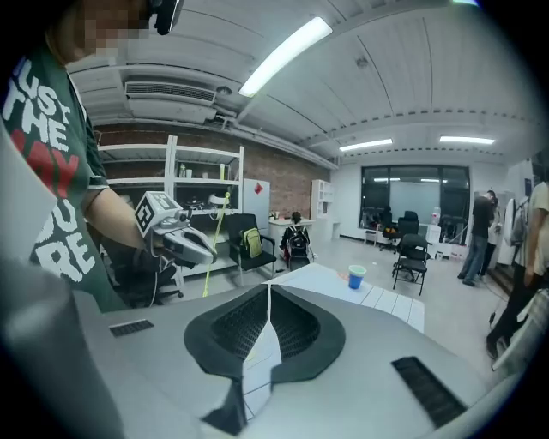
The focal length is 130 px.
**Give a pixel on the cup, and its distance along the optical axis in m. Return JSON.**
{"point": [357, 276], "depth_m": 0.4}

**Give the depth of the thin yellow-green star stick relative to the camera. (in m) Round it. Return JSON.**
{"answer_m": null}

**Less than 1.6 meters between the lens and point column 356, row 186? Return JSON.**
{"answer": false}

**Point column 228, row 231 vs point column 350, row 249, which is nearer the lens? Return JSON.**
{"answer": "point column 228, row 231"}

